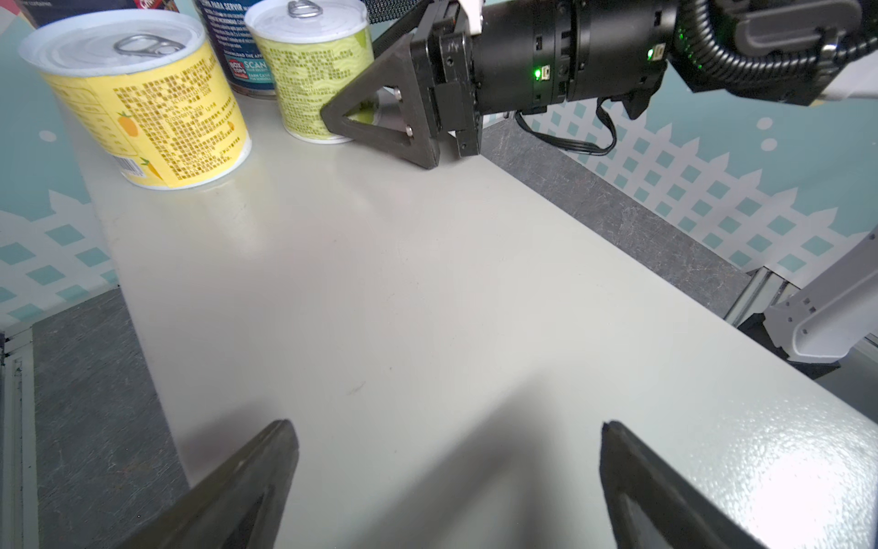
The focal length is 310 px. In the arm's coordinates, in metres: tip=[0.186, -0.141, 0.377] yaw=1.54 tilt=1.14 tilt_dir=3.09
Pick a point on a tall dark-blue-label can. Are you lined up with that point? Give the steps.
Tall dark-blue-label can: at (242, 61)
Where the gripper would land if lowered vertically: (439, 455)
Gap right in the picture ≈ -0.147 m
Gap up in the picture ≈ 0.235 m
Picture right, in the arm's axes = (cos(yaw), sin(yaw)) = (cos(1.54), sin(1.54)) = (0.031, 1.000)
Picture up, in the arm's axes = (-sin(yaw), cos(yaw)) = (-1.000, 0.031)
Move = gap right · picture right + gap up · picture up = -0.147 · (0.031, 1.000) + 0.235 · (-1.000, 0.031) = (-0.240, -0.140) m
Goal = tip + move = (0.186, -0.141) + (-0.240, -0.140) = (-0.054, -0.281) m
Length of the move = √((-0.240)² + (-0.140)²) = 0.278 m
Lined up (within 0.02 m)? 0.278 ≥ 0.02, so no
